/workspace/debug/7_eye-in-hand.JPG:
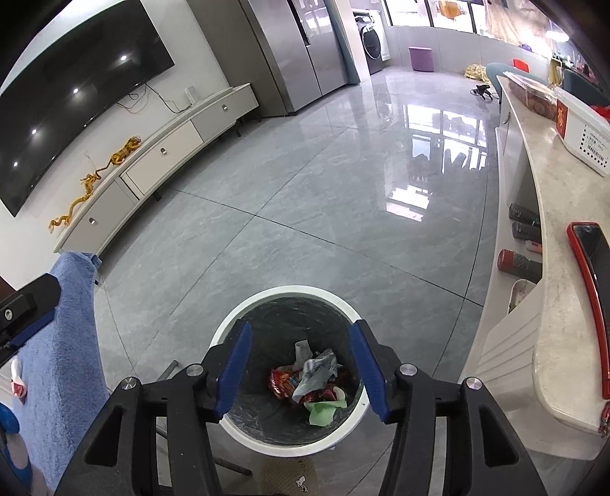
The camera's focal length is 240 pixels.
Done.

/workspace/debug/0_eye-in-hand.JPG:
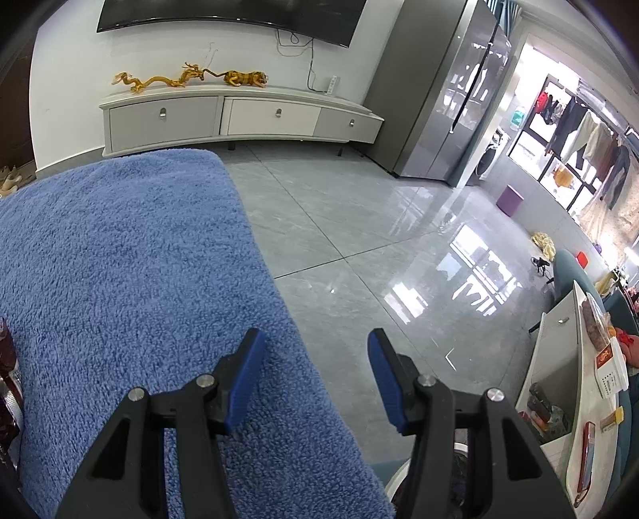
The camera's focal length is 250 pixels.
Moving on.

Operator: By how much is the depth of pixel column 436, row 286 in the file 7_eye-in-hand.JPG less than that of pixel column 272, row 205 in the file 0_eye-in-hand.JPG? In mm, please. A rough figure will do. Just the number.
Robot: 470
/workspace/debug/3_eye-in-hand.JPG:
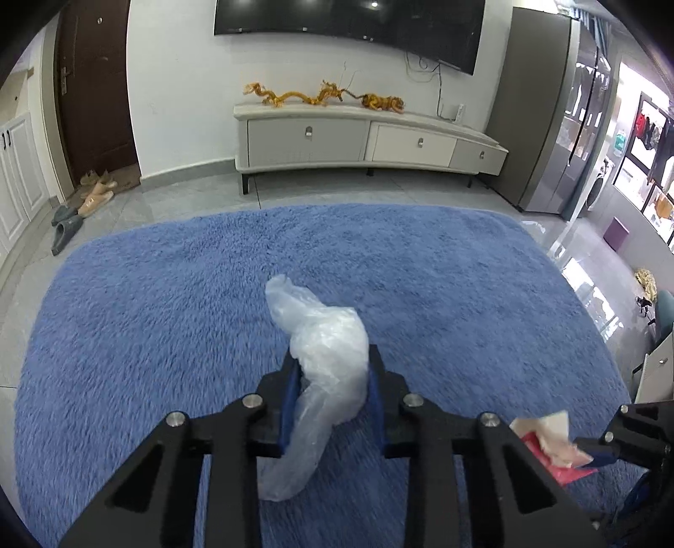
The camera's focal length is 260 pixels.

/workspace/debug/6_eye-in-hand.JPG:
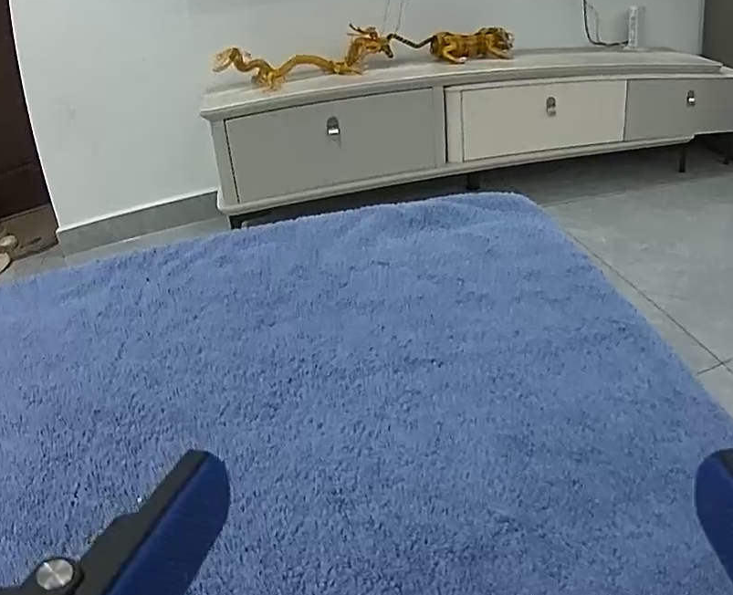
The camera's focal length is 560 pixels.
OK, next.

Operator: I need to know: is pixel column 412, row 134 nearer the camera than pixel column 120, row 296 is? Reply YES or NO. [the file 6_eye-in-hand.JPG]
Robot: NO
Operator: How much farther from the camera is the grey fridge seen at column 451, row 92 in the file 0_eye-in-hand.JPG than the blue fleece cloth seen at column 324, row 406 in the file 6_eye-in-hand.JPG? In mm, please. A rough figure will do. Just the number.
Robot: 874
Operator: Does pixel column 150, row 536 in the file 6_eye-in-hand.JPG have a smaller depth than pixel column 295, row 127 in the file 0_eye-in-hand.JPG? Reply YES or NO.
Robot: YES
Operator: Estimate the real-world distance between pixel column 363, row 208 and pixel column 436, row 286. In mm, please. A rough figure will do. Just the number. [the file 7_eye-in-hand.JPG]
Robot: 369
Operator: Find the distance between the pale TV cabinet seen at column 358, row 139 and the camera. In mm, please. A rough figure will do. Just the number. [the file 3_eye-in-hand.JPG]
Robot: 1123
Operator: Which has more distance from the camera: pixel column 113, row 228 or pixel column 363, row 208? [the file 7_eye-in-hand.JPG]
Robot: pixel column 113, row 228
